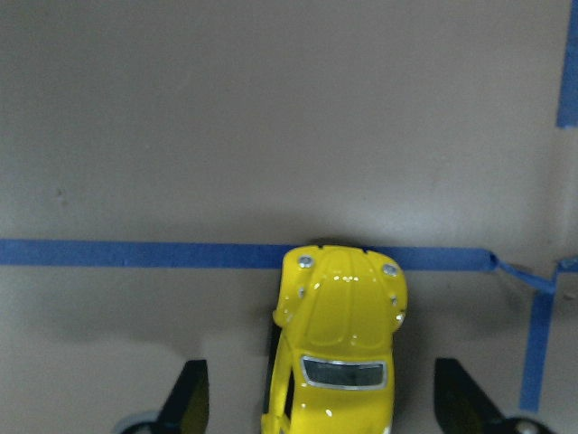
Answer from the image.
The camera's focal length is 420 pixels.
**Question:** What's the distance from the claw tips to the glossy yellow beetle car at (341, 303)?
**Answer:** The fingertips are 3.3 cm from the glossy yellow beetle car at (341, 303).

